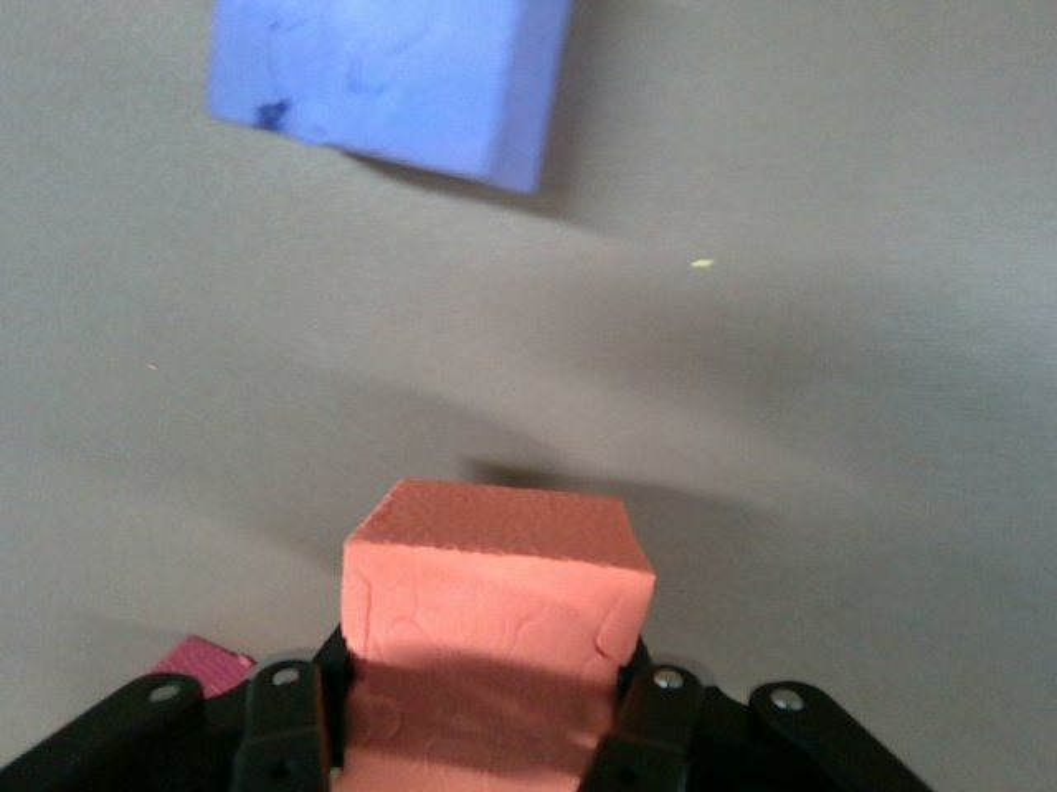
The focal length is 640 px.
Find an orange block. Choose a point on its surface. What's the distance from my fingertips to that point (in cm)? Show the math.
Where the fingertips would meet: pixel (493, 644), depth ≈ 16.4 cm
Orange block: pixel (497, 601), depth ≈ 12.2 cm
Forward = object depth − fingertip depth = 12.2 − 16.4 = -4.2 cm
Right of the fingertips ≈ 0.4 cm
Down from the fingertips ≈ -2.4 cm
Straight-line distance = √(forward² + right² + down²) = √((-4.2)² + 0.4² + (-2.4)²) = 4.9 cm
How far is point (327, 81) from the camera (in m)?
0.127
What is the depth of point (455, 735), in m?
0.126
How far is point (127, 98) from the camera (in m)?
0.194
